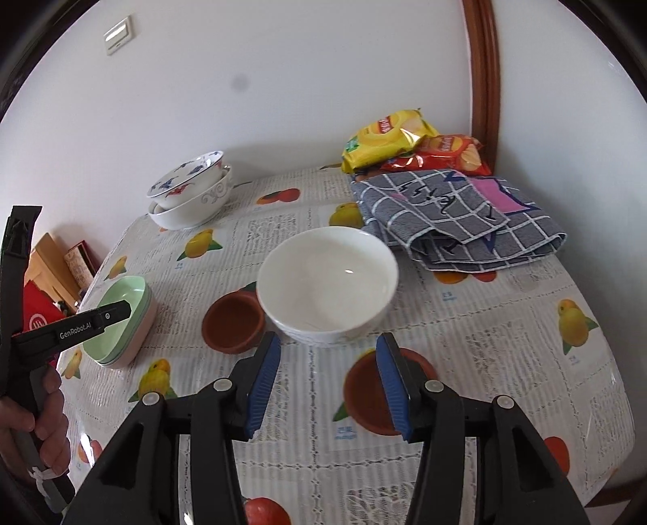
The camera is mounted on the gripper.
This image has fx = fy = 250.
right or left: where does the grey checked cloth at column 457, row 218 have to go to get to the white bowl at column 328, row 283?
left

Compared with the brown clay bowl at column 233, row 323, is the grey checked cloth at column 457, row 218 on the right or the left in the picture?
right

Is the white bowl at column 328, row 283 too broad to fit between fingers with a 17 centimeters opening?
no

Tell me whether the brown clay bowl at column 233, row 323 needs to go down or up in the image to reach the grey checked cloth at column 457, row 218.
up

